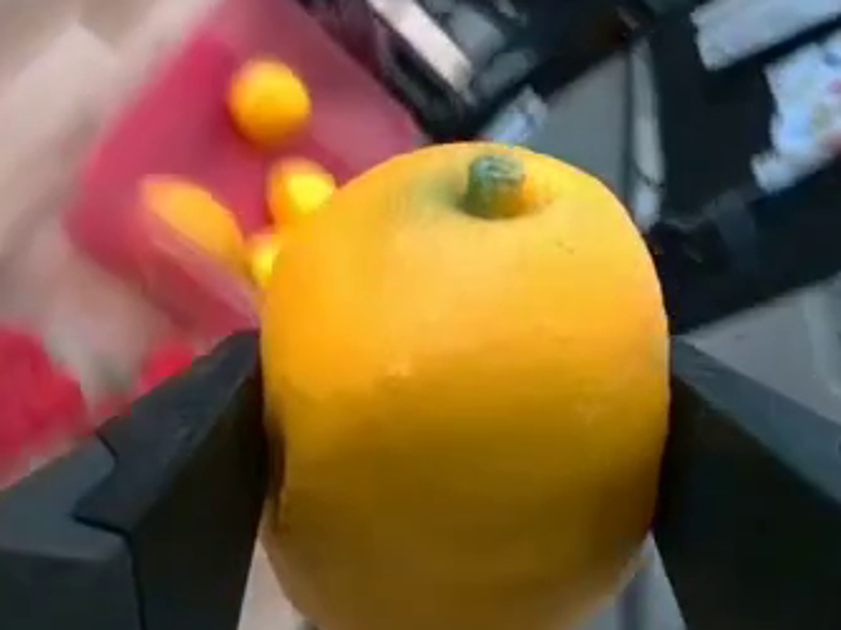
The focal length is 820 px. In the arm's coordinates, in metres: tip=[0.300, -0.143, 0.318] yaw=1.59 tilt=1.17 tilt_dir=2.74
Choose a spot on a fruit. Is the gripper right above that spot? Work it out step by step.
Fruit: pixel (464, 396)
Going straight down, the gripper lands at: (453, 374)
Error right in the picture ~ -0.018 m
Error up in the picture ~ -0.017 m
Picture right, in the arm's axes = (cos(yaw), sin(yaw)) = (cos(1.59), sin(1.59)) = (-0.019, 1.000)
Picture up, in the arm's axes = (-sin(yaw), cos(yaw)) = (-1.000, -0.019)
Move = error right * picture right + error up * picture up = -0.018 * (-0.019, 1.000) + (-0.017) * (-1.000, -0.019) = (0.017, -0.018) m
Target = tip + move = (0.300, -0.143) + (0.017, -0.018) = (0.317, -0.161) m
Distance to move = sqrt(0.017**2 + (-0.018)**2) = 0.025 m
Lined up (within 0.02 m)? 0.025 >= 0.02, so no
